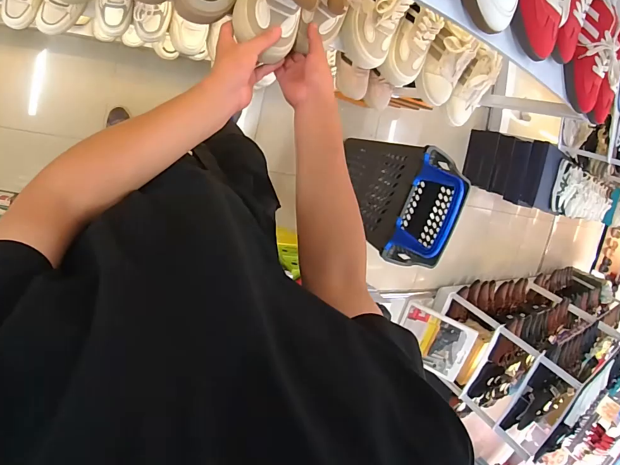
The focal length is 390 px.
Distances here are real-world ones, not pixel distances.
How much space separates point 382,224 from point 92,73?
114.1 cm

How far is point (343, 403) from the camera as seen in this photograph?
15.31 inches

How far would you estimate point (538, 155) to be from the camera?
1.731 m

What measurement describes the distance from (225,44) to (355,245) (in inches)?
12.54

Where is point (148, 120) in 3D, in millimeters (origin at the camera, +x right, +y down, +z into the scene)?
(-180, -126, 402)

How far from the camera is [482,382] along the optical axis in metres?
2.069

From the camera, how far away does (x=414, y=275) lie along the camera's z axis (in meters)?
2.355

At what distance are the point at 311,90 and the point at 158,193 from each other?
26.9 centimetres

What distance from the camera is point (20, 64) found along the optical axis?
101.9 cm

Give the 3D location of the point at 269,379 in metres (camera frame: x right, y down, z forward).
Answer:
(-0.031, 0.143, 0.360)

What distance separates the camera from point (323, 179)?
0.521 meters

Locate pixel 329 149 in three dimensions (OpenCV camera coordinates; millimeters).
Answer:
(28, -111, 526)

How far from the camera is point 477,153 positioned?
2.128 meters

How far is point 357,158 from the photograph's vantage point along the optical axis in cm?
158.9

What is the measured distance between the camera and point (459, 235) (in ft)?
9.047
